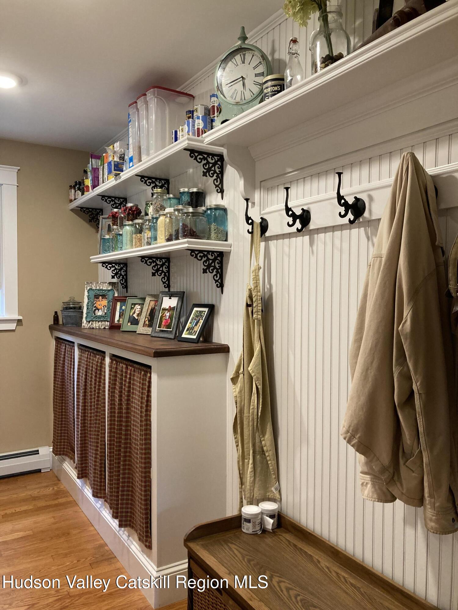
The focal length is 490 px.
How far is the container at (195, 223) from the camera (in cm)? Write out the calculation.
Opposite edges: (193, 208), (193, 238)
Real size: about 13.7 cm
Size in pixels = 238 - 208 = 30 px
Depth = focal length * real size / size in pixels = 490 * 13.7 / 30 = 223.8 cm
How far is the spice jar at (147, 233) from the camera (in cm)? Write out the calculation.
Opposite edges: (147, 216), (147, 246)
Real size: about 15.6 cm
Size in pixels = 246 - 216 = 30 px
Depth = focal length * real size / size in pixels = 490 * 15.6 / 30 = 254.8 cm
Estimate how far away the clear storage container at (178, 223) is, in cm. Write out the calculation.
Opposite edges: (179, 205), (174, 240)
Real size: about 17.6 cm
Size in pixels = sqrt((179 - 174)^2 + (240 - 205)^2) = 35 px
Depth = focal length * real size / size in pixels = 490 * 17.6 / 35 = 246.4 cm
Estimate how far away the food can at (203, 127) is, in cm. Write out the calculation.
Opposite edges: (200, 115), (200, 136)
Real size: about 10.0 cm
Size in pixels = 136 - 115 = 21 px
Depth = focal length * real size / size in pixels = 490 * 10.0 / 21 = 233.3 cm
